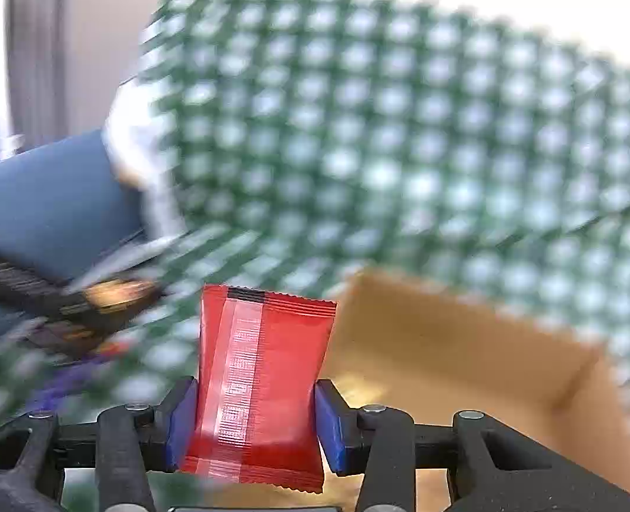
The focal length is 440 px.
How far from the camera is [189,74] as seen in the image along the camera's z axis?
0.614m

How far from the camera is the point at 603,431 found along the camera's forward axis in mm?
311

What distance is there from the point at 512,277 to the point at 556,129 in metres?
0.230

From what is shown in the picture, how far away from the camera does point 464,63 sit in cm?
57.7

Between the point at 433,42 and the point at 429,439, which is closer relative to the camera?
the point at 429,439

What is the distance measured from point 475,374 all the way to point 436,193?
0.276 metres

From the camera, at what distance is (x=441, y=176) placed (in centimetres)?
61.0

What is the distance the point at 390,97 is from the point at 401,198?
0.150 meters

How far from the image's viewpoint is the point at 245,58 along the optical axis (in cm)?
61.1

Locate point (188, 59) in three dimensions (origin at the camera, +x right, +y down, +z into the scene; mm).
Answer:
(-185, -305, 609)

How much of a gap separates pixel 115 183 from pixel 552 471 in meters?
0.599

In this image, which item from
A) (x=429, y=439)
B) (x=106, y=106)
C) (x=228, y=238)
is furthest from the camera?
(x=106, y=106)

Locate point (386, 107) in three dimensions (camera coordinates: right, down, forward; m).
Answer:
(0.108, -0.217, 0.615)

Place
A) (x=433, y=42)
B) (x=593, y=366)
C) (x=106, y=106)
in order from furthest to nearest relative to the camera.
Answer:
(x=106, y=106) > (x=433, y=42) > (x=593, y=366)

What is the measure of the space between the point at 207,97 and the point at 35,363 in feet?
1.473

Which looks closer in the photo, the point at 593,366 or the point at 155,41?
the point at 593,366

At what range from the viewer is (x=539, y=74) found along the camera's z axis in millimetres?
554

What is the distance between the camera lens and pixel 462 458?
0.245 feet

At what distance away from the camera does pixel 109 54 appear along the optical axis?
0.877m

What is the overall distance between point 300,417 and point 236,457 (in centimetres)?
2.3

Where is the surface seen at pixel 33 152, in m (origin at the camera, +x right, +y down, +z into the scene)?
(-0.380, -0.150, 0.503)

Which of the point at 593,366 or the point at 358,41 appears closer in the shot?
the point at 593,366

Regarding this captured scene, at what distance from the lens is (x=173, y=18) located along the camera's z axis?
23.79 inches
